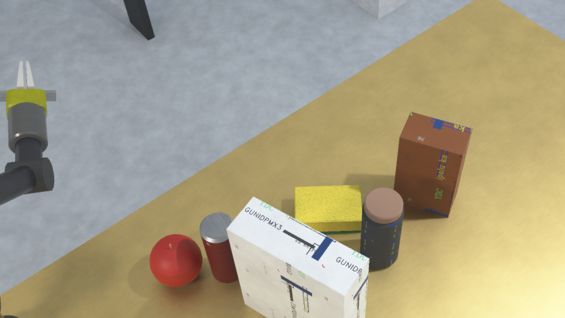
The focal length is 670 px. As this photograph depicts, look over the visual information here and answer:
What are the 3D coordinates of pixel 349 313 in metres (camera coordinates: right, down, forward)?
(0.087, 0.199, 0.867)

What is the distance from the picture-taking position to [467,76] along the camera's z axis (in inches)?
51.66

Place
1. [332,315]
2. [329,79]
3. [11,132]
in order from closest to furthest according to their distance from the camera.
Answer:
[332,315] < [11,132] < [329,79]

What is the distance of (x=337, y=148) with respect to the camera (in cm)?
122.3

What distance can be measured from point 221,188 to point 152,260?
206 millimetres

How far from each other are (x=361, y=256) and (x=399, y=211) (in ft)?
0.49

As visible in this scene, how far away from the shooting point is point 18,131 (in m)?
1.12

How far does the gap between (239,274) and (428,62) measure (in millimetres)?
631

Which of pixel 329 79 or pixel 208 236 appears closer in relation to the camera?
pixel 208 236

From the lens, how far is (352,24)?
2638mm

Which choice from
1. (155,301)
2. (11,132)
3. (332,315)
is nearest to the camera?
(332,315)

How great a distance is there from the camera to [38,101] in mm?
1189

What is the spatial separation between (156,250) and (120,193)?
1218 mm

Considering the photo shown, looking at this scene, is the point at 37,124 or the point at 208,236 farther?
the point at 37,124

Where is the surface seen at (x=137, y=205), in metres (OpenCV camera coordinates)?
(-0.471, 0.150, 2.170)

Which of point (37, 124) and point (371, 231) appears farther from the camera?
point (37, 124)

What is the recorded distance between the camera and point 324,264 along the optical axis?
32.66 inches

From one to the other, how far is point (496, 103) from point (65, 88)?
5.777 ft

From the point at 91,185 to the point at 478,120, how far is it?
1.42 metres

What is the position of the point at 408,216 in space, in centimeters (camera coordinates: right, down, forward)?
(21.2, 9.6, 112.5)

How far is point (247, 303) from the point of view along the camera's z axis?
3.400 ft

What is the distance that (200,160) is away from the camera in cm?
226.7

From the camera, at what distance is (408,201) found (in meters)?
1.13
